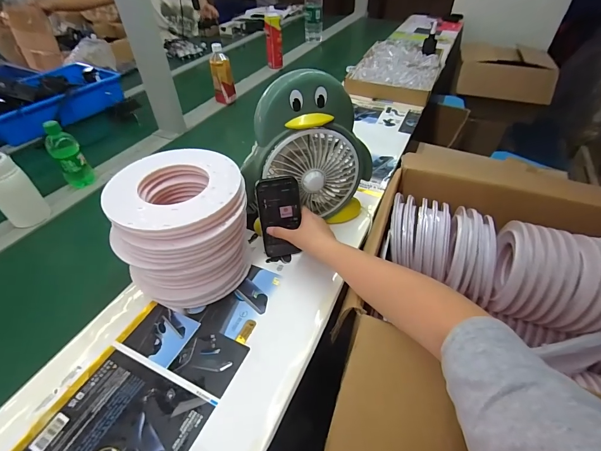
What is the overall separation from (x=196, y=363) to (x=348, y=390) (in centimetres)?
22.2

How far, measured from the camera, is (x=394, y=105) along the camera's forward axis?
1122 millimetres

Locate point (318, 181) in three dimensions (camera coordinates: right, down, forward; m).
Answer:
(0.033, -0.080, 0.576)

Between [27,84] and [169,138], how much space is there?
496 millimetres

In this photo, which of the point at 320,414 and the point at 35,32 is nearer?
the point at 320,414

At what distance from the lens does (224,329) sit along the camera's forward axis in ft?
1.642

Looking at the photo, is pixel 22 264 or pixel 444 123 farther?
pixel 444 123

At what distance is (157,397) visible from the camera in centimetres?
42.6

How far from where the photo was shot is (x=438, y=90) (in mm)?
2251

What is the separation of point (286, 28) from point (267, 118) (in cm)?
211.0

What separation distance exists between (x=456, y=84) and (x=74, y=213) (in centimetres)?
227.0

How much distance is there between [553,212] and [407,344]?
68.9 cm

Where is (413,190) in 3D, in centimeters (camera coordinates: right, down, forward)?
(26.5, -8.3, 73.9)

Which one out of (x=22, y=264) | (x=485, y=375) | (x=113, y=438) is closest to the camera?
(x=485, y=375)

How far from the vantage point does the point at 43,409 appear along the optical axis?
1.372 ft

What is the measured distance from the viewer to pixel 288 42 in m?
2.301

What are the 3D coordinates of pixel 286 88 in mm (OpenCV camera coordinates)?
(-22, -217, 500)

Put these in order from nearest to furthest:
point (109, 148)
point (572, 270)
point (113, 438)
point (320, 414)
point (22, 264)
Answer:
1. point (113, 438)
2. point (320, 414)
3. point (572, 270)
4. point (22, 264)
5. point (109, 148)

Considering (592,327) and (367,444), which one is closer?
(367,444)

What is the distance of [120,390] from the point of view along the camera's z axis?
43.4 cm

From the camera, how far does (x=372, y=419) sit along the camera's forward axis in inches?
17.14

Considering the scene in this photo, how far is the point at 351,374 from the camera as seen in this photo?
1.478 ft

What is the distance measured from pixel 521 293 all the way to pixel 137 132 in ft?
3.869
